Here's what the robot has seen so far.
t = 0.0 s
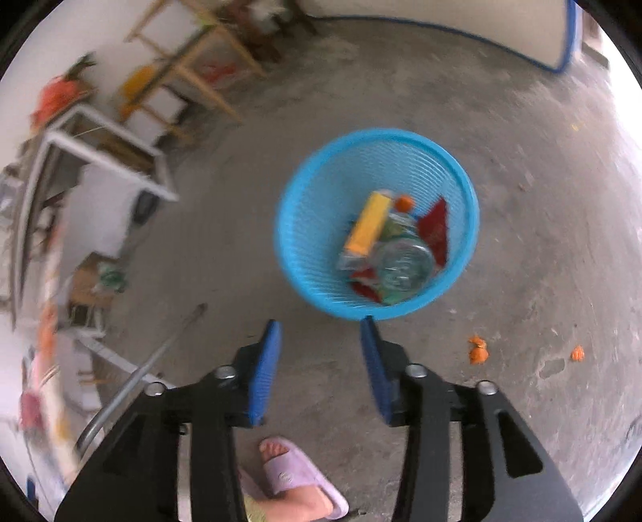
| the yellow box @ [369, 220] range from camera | 14.2in |
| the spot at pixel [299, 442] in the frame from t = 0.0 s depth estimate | 17.5in |
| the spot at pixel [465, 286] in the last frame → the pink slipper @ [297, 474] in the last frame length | 19.7in |
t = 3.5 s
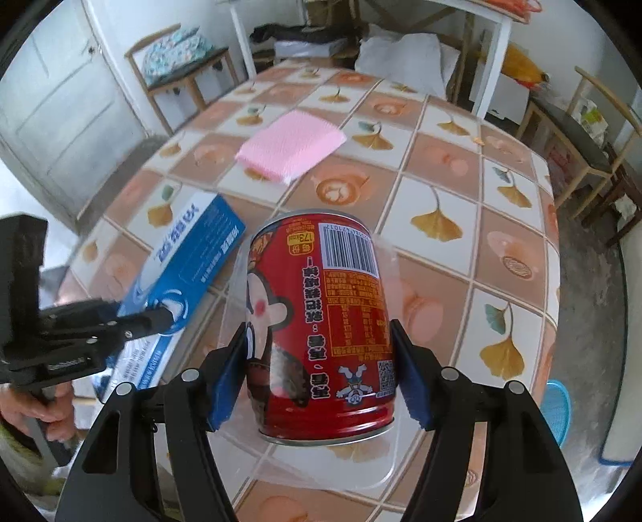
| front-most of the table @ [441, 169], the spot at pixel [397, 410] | the spot at pixel [397, 410] |
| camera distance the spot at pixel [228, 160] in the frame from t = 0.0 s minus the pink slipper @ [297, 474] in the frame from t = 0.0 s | 16.6in |
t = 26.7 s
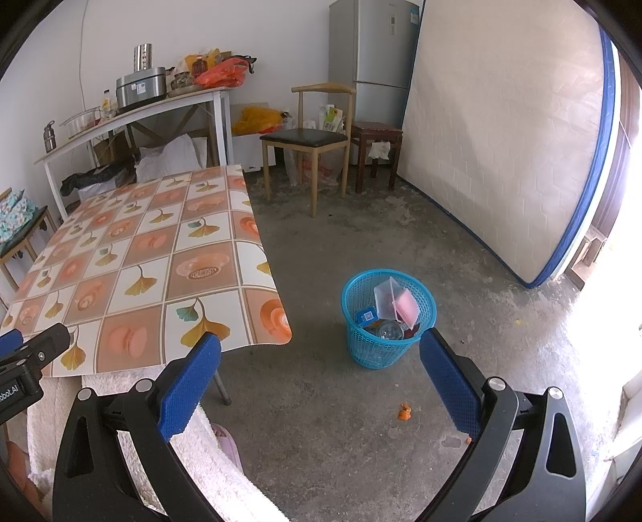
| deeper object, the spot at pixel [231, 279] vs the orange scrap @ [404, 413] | the orange scrap @ [404, 413] |
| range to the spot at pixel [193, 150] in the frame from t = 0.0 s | 38.3in |
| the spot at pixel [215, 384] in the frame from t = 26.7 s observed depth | 24.5in |
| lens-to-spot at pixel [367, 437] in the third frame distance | 20.5in |
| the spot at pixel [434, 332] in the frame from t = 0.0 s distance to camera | 15.4in |
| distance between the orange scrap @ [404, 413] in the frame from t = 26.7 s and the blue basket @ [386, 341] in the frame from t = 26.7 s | 9.8in |
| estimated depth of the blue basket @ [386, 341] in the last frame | 20.6in |
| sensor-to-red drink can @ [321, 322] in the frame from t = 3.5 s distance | 3.1in |
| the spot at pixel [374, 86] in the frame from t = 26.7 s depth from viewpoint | 59.1in |
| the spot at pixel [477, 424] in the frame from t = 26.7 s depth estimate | 2.1in |
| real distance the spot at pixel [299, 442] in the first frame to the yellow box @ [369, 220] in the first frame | 19.0in |
